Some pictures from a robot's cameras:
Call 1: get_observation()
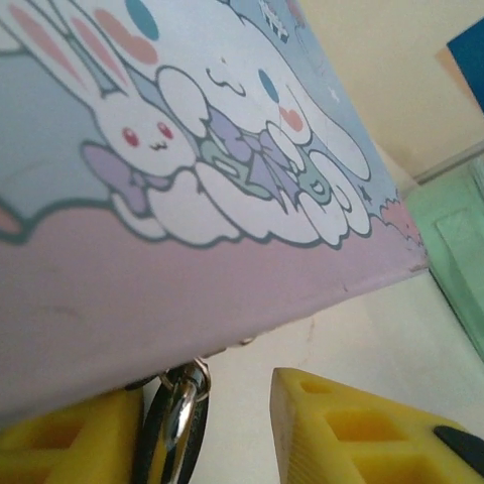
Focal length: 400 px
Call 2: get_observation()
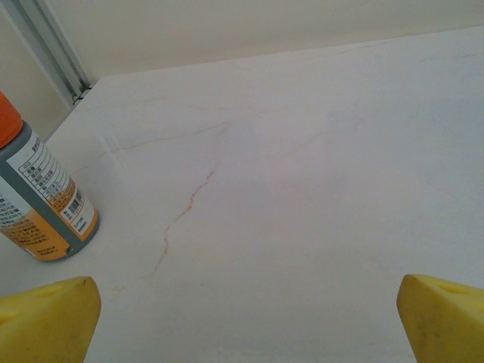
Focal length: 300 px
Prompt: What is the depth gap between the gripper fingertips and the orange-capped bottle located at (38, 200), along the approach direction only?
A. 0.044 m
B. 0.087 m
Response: B. 0.087 m

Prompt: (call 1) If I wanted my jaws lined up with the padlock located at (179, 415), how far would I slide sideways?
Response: Left 0.006 m

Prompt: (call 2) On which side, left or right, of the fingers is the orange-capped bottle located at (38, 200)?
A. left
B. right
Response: A. left

